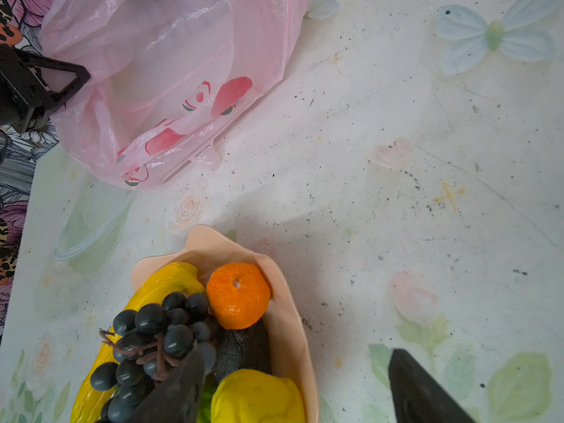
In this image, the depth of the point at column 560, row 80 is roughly 195 mm.
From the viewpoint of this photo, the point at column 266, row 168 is 319 mm away.
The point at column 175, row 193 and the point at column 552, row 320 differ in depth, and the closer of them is the point at column 552, row 320.
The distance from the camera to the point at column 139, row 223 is 417 mm.
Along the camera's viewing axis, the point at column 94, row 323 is 407 mm out.
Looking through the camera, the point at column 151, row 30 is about 447 mm away.
